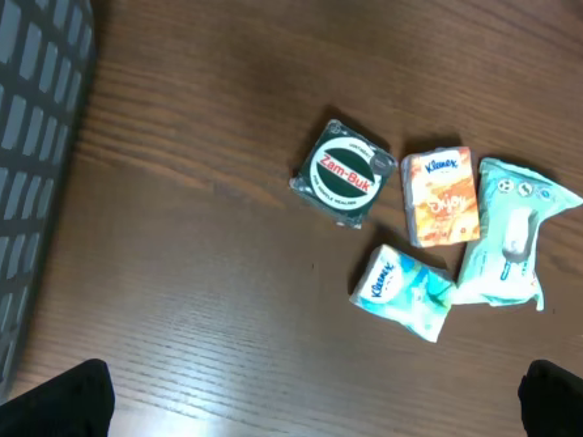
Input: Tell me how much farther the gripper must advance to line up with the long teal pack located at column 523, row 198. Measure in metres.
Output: ~0.244 metres.
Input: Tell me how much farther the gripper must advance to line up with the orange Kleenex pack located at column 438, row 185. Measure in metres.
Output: ~0.242 metres.
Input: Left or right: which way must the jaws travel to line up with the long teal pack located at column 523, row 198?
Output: Right.
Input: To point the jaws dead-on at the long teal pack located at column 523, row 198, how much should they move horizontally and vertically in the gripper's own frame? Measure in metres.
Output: Right 0.167 metres, down 0.048 metres.
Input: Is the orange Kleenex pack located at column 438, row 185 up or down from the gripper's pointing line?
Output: Down.
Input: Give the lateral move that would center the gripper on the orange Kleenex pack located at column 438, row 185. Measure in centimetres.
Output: Right 9.7 centimetres.
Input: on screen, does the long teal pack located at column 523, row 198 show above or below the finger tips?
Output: Above.
